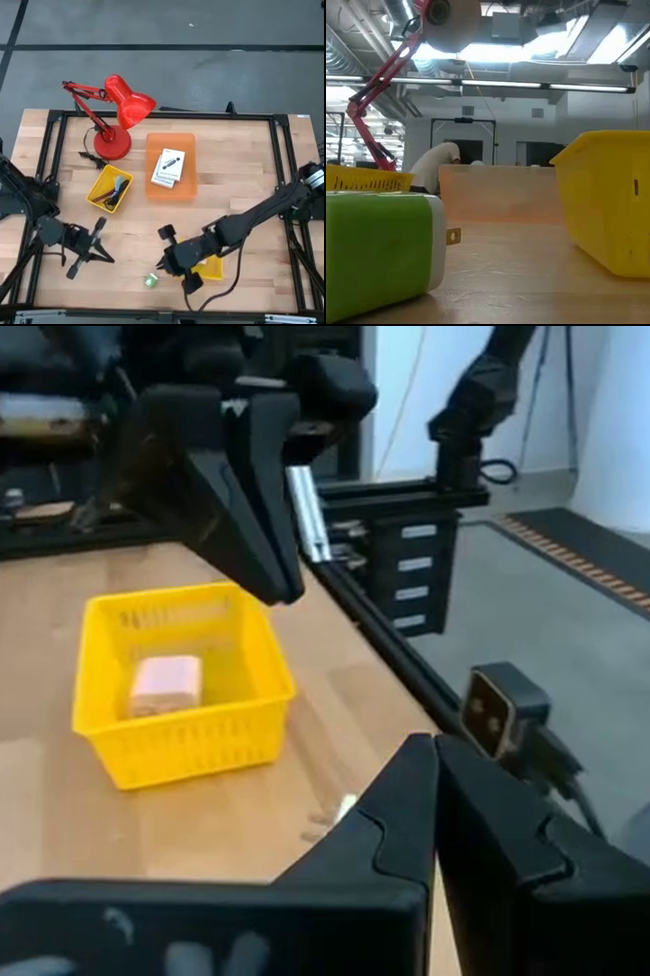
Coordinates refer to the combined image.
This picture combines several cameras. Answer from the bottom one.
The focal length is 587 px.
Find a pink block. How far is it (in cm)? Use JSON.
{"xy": [166, 680], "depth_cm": 37.1}
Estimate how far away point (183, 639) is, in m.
0.43
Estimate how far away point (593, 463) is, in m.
3.44
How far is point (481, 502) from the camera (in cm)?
77.9
